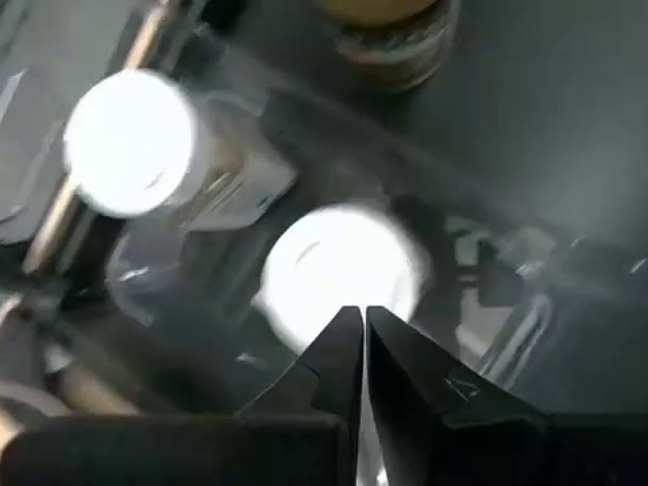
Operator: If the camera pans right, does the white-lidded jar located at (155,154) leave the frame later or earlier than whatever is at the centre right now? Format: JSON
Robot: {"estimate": "earlier"}
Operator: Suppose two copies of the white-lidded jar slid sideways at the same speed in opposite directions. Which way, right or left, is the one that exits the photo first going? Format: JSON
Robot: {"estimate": "left"}
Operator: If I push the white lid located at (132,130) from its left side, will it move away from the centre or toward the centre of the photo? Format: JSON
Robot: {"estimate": "toward the centre"}
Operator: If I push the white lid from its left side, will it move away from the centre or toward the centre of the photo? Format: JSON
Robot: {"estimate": "toward the centre"}
